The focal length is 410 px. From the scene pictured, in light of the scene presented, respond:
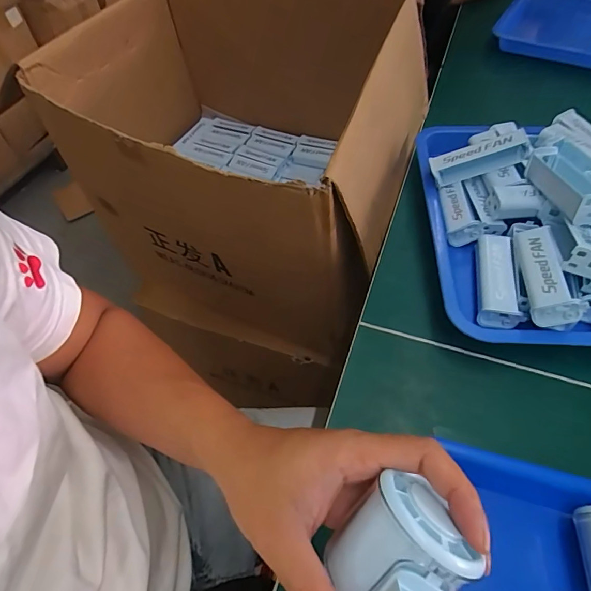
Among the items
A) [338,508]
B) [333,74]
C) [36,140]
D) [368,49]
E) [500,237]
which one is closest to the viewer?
[338,508]

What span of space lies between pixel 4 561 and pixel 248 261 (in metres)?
0.375

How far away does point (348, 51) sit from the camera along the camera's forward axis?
0.682 meters

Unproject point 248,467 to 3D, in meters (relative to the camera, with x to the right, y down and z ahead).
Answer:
(-0.025, 0.093, 0.225)

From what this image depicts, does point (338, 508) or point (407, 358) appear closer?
point (338, 508)

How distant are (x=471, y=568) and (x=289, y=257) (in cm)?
35.0

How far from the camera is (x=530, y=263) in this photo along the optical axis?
38.4 cm

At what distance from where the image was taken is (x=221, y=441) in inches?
9.66

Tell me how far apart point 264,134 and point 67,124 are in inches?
16.62

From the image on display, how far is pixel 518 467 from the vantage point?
305 mm

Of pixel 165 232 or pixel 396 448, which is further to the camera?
pixel 165 232

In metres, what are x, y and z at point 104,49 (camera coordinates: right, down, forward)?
(-0.303, -0.390, 0.649)

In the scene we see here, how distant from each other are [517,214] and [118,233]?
1.930ft

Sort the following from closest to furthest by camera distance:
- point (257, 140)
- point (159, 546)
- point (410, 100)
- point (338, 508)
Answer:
point (338, 508) → point (159, 546) → point (410, 100) → point (257, 140)

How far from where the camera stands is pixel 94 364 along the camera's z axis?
1.094 ft

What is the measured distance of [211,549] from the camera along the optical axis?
442 mm

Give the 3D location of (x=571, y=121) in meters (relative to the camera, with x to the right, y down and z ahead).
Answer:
(0.344, -0.217, 0.508)

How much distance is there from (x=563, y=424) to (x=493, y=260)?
16.5cm

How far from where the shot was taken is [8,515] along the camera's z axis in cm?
22.2

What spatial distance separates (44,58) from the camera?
55.2 cm

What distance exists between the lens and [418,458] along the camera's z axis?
205mm

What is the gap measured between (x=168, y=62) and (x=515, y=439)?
32.85 inches
